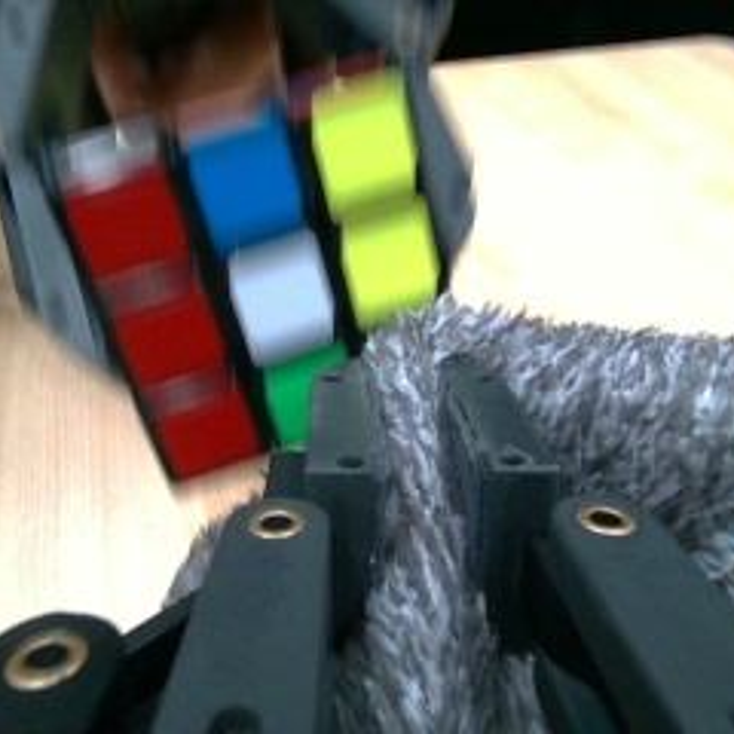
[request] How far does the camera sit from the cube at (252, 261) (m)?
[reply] 0.110
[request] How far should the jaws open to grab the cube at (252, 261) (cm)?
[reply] 1.6
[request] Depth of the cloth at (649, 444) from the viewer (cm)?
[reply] 8.3
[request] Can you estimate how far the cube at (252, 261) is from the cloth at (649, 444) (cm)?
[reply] 6.6
